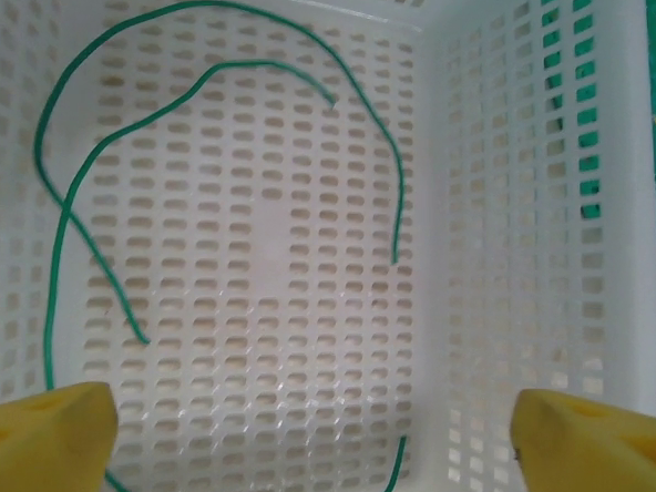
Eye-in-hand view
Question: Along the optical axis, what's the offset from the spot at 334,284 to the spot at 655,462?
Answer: -0.162 m

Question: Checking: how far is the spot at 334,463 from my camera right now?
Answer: 0.229 m

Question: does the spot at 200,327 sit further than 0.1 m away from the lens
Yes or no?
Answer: yes

